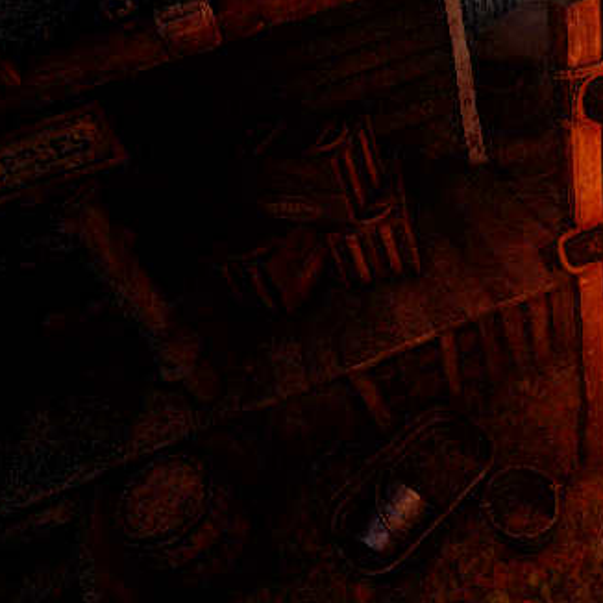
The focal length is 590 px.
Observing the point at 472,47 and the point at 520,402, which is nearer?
the point at 520,402

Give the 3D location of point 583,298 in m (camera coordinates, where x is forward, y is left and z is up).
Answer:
(3.04, -1.55, 0.02)

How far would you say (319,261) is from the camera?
5.18m

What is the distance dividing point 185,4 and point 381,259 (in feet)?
9.07

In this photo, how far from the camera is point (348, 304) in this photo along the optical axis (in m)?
4.87

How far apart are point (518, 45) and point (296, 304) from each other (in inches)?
145

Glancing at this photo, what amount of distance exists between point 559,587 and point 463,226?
2.88 m

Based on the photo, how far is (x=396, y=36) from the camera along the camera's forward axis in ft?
16.0

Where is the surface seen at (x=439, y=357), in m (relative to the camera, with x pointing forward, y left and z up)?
(4.65, -1.12, -0.44)

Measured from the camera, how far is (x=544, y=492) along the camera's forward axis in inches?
157

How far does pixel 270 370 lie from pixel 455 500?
1637 mm

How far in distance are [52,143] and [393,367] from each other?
2.77 m

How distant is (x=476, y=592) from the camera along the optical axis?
12.8 feet

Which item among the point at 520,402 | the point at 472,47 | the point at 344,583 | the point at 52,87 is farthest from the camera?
the point at 472,47

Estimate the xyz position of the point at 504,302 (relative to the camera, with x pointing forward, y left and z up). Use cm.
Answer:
(428, -154, 0)

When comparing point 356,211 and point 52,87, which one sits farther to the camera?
point 356,211

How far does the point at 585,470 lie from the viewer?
408 centimetres

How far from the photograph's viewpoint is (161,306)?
3950 millimetres

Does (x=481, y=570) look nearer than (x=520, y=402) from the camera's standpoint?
Yes

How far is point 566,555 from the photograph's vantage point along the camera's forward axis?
386 cm

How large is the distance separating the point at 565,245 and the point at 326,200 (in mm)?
2110

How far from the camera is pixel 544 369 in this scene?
485 cm

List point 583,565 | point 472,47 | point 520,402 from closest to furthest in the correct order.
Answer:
point 583,565 → point 520,402 → point 472,47
